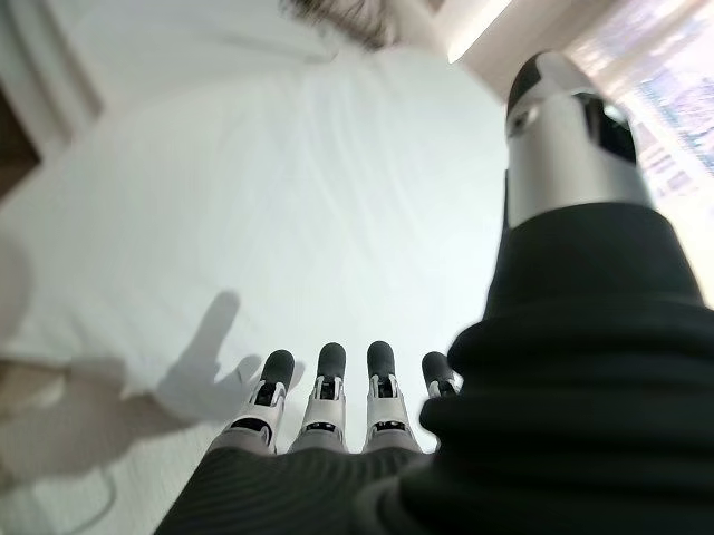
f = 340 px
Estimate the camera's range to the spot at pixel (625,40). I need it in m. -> About 2.067 metres.
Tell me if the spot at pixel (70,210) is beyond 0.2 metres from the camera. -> Yes.
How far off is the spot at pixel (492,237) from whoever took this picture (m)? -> About 0.507 metres.
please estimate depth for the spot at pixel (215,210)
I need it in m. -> About 0.289 metres.
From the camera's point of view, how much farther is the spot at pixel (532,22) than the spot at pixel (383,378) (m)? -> About 1.948 metres.
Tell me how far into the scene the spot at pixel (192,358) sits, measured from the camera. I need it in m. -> About 0.229 metres.
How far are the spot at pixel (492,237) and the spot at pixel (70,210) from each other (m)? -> About 0.488 metres.
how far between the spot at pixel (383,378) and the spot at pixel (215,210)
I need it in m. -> About 0.230 metres.
